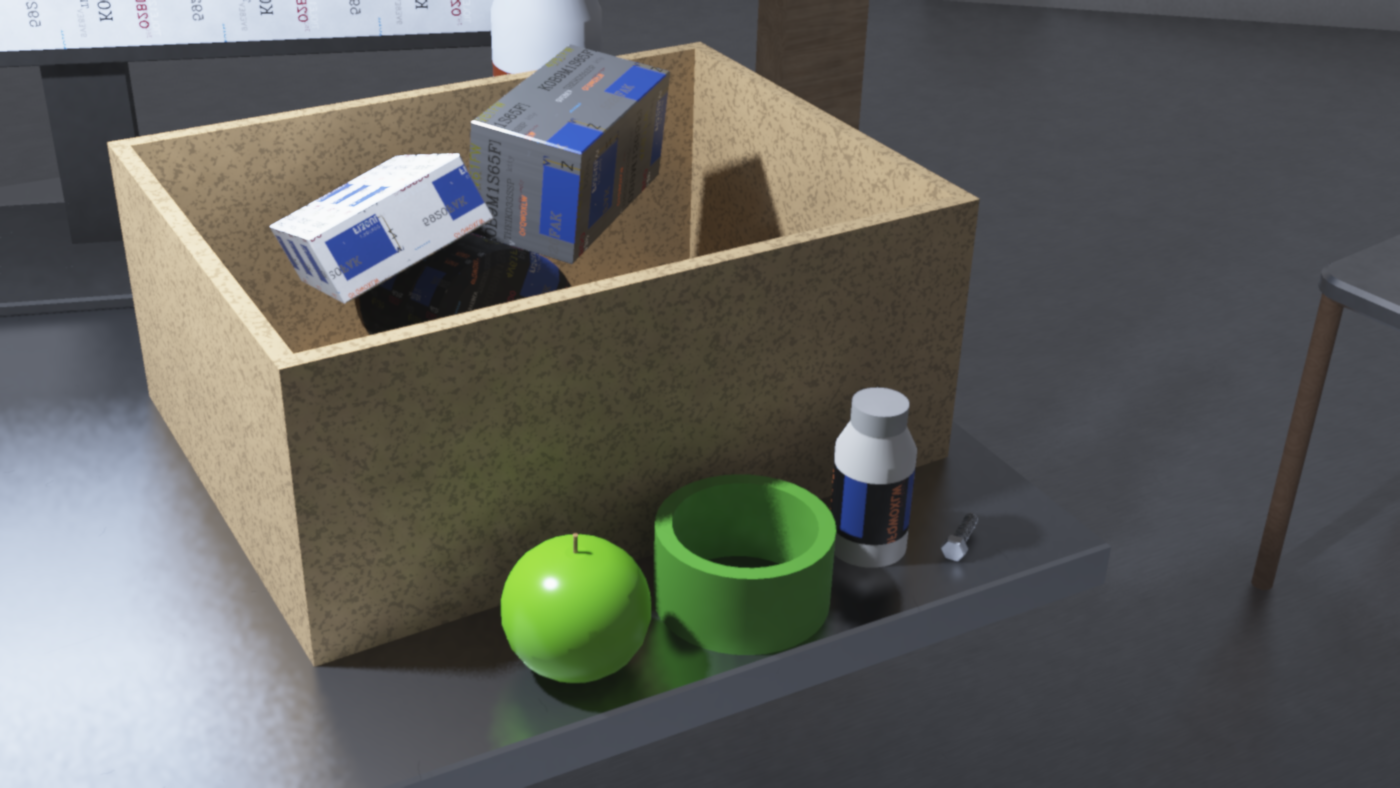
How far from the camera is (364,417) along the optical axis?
2.506 feet

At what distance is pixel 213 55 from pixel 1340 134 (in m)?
3.061

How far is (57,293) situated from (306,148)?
251 mm

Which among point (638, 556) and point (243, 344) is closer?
point (243, 344)

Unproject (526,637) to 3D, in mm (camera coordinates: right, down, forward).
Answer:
(-82, 115, 779)

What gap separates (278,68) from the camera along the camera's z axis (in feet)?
12.493

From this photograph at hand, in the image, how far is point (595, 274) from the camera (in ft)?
3.808

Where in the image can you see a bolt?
(959,539)

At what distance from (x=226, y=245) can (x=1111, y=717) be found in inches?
51.90

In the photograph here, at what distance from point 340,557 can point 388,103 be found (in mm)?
343

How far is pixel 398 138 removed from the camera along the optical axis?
1.032m

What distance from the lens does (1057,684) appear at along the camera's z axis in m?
2.004

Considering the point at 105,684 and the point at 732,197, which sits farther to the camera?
the point at 732,197

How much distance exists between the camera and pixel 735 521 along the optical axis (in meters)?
0.893

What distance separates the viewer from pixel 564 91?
3.168 feet

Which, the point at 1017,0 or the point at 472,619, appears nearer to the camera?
the point at 472,619

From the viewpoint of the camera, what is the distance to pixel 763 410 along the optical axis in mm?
898

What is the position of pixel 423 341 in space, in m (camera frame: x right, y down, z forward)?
(-0.128, -0.024, 0.762)

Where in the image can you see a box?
(568, 150)
